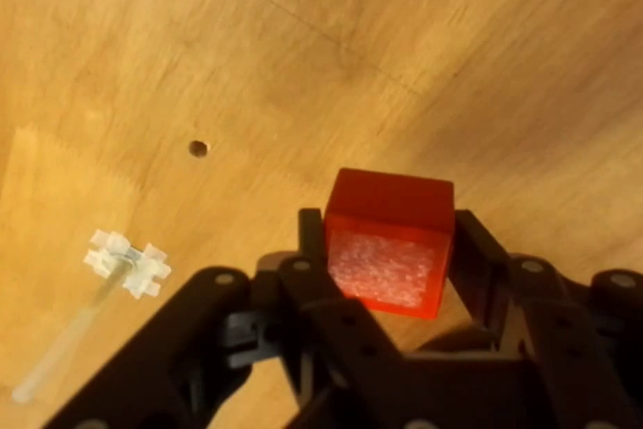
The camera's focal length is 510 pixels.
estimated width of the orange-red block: 35 millimeters
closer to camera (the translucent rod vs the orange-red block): The orange-red block
